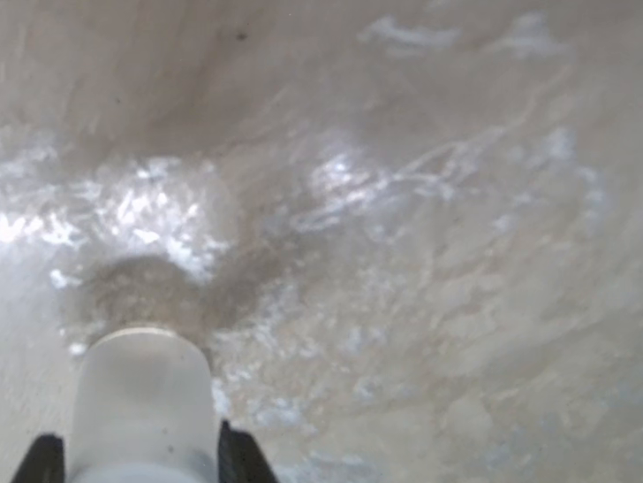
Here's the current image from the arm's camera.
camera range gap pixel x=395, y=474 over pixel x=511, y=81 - 52 mm
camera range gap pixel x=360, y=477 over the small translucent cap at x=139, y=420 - 50 mm
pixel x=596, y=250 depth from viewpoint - 117 mm
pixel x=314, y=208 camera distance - 100 mm
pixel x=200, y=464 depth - 96 mm
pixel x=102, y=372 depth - 103 mm
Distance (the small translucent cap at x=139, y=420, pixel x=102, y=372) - 13 mm
